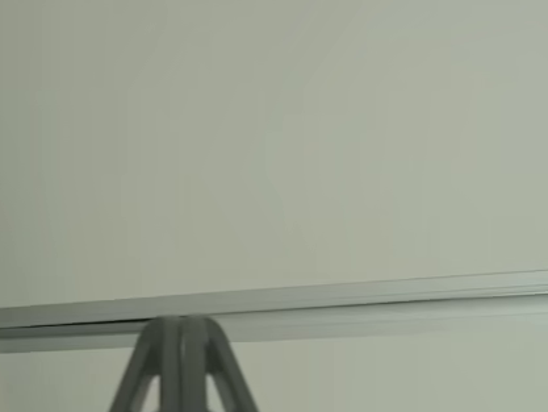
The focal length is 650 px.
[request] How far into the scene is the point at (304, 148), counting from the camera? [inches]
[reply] ~27.2 in.
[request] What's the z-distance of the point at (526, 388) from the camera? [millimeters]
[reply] ~793 mm.
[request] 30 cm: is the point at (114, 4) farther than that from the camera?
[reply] Yes.
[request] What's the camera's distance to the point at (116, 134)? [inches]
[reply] ~26.4 in.
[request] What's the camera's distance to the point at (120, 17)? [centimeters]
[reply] ~63.8 cm.
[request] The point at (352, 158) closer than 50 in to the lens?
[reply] Yes.
